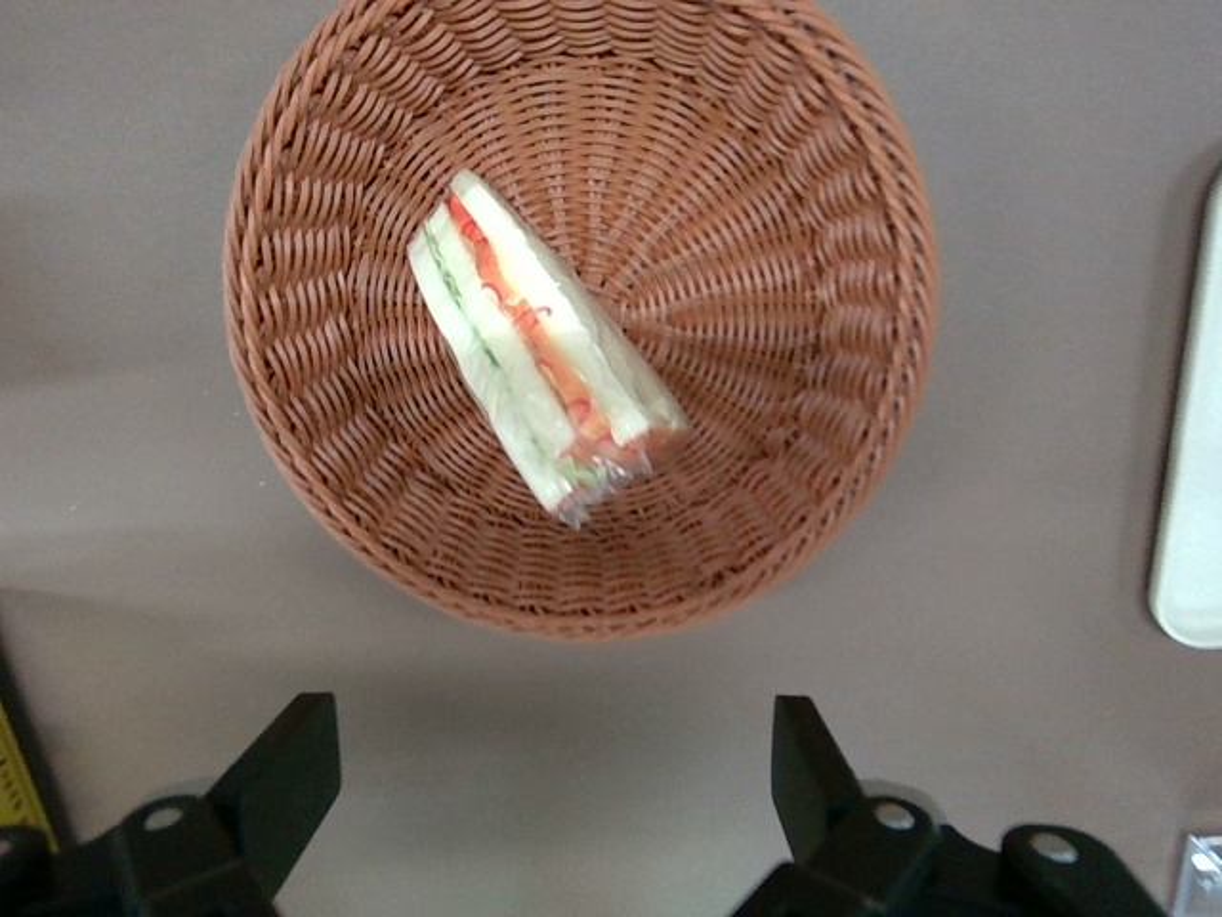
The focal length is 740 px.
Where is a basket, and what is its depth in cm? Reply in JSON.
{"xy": [764, 289], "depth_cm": 34.1}
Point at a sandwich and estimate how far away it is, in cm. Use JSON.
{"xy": [535, 356], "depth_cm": 26.5}
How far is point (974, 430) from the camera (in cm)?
37.6
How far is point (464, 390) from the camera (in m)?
0.356
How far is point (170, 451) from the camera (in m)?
0.381
